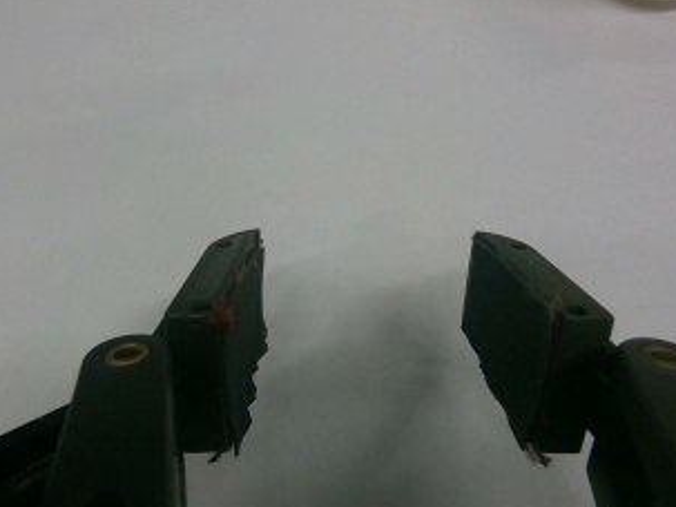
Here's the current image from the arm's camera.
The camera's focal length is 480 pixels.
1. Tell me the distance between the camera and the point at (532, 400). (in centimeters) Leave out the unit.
7.6
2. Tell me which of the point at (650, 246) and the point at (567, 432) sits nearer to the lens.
point at (567, 432)
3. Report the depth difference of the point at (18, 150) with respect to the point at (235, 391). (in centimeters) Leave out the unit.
8.1
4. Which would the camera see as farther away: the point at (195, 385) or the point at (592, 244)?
point at (592, 244)
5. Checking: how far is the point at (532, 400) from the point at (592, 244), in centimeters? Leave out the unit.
7.9
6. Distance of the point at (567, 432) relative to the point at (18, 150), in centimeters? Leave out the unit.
17.5
